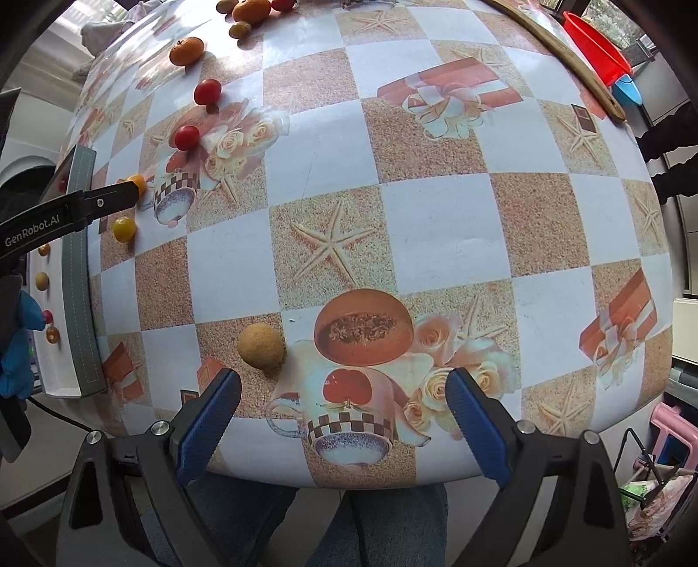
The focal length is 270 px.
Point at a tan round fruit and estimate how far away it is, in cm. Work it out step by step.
Pixel: (260, 343)
Endpoints: (237, 346), (284, 346)
Size in pixels = 284 - 237 = 47 px
Real size ~ 2.5 cm
Depth = focal length * real size / size in pixels = 270 * 2.5 / 47 = 14.4 cm
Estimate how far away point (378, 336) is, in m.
0.141
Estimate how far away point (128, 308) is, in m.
0.175
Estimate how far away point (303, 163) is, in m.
0.145
